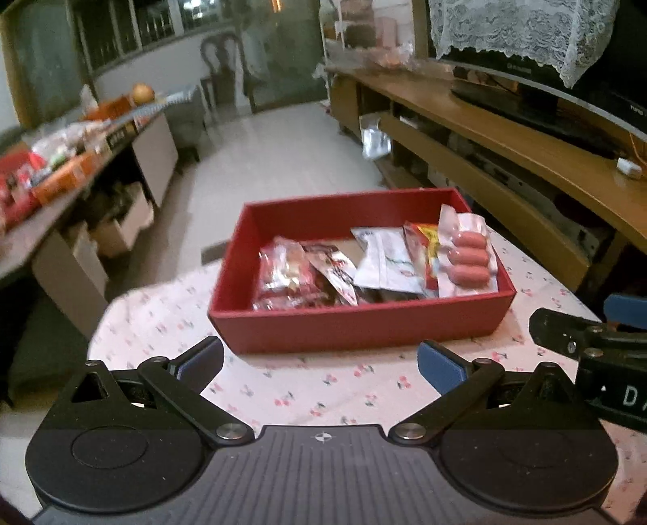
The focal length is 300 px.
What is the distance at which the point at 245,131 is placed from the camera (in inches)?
74.27

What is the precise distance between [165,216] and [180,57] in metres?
2.85

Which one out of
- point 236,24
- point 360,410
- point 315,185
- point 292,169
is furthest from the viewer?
point 236,24

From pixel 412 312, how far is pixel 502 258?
21.1 centimetres

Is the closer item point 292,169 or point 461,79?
point 461,79

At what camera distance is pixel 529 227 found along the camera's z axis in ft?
1.22

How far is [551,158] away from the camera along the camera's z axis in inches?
13.02

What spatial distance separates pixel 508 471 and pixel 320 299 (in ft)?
0.79

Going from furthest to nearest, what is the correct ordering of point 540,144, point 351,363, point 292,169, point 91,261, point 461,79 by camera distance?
1. point 292,169
2. point 461,79
3. point 91,261
4. point 540,144
5. point 351,363

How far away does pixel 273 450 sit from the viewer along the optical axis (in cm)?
5.4

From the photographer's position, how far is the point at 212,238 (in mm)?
970

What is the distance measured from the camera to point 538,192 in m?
0.38

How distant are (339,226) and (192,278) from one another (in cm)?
21.5

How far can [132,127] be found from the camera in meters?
0.76

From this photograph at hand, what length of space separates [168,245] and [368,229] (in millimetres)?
839

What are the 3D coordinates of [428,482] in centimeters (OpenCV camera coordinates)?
(2.0, 3.9, 4.4)

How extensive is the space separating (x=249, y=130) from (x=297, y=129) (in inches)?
15.19

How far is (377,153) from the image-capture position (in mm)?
953

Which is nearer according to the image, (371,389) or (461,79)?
(371,389)

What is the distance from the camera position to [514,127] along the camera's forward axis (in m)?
0.43

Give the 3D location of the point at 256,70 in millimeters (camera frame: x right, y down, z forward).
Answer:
(-576, -1755, 2142)

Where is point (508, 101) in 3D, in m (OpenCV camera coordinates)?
(0.450, -0.417, 0.546)

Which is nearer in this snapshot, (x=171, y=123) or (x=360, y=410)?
(x=360, y=410)
